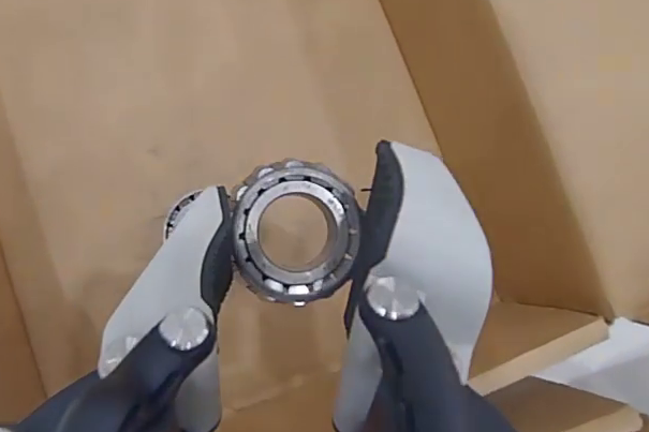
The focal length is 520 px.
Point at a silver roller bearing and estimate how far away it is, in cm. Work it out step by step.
Pixel: (285, 179)
Edge pixels: (296, 161), (296, 304)
Apparent size = 304 − 161 = 143 px
True size ≈ 3.3 cm
Distance = focal length × true size ÷ apparent size = 520 × 3.3 ÷ 143 = 12.0 cm
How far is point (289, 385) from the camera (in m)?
0.21
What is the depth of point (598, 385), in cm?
17.3
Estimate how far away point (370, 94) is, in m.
0.23
